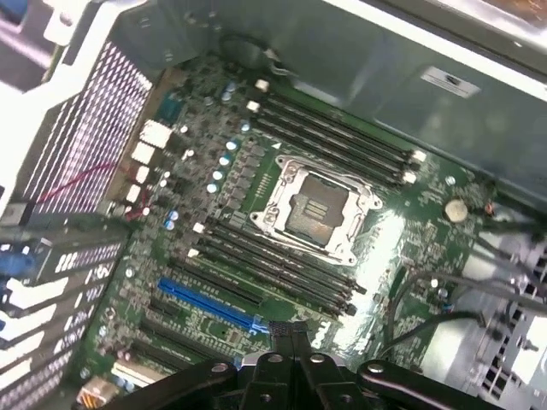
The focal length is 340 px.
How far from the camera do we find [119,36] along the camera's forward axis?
19.3 cm

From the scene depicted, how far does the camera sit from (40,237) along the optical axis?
19.7 centimetres

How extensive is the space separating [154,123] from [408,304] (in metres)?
0.270

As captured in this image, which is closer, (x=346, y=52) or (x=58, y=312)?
(x=346, y=52)

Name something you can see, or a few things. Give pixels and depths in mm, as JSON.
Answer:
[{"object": "socket", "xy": [311, 205], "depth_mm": 301}]

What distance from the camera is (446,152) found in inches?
11.63

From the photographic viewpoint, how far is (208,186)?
29.5 centimetres

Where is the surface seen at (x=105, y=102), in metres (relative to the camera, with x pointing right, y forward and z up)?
(-0.110, 0.219, 0.070)

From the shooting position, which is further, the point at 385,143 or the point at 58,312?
the point at 385,143

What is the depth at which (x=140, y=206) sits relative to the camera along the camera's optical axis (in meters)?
0.303

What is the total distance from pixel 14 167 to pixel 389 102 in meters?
0.239

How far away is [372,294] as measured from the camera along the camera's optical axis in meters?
0.301

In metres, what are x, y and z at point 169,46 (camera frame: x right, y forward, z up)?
(-0.071, 0.229, 0.111)

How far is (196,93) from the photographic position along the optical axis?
30.6 cm

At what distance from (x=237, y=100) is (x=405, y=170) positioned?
0.162 m

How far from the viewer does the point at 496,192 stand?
0.998 ft

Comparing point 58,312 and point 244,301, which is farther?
point 244,301

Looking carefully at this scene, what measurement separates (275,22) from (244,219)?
0.525 feet
